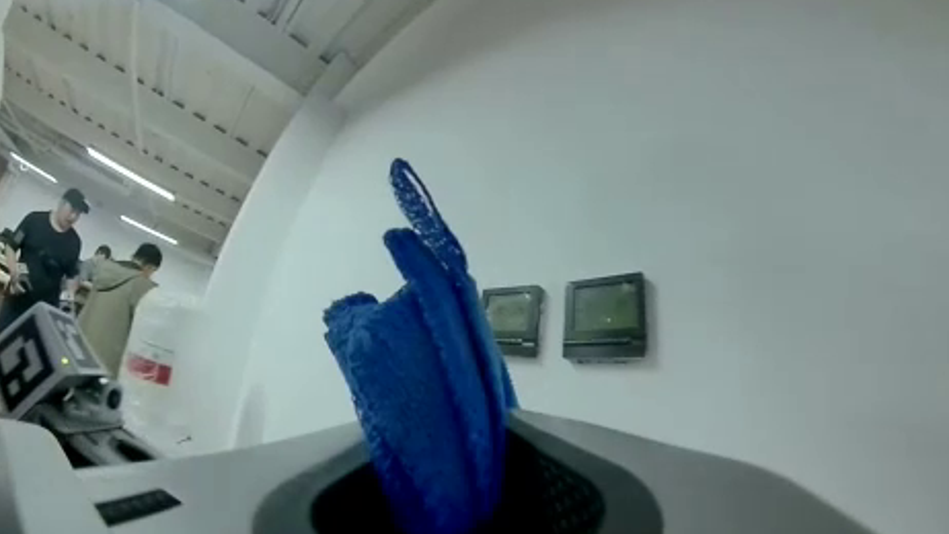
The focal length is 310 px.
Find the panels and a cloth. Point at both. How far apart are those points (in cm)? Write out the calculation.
Panels: at (602, 315), depth ≈ 30.7 cm
Cloth: at (432, 397), depth ≈ 7.3 cm
Offset in the image plane ≈ 14.5 cm
Depth offset = 30.7 - 7.3 = 23.4 cm
Distance = sqrt(offset in the image plane^2 + depth offset^2) = sqrt(14.5^2 + 23.4^2) = 27.5 cm
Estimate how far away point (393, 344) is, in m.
0.07
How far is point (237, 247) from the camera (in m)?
1.21
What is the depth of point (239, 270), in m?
1.20
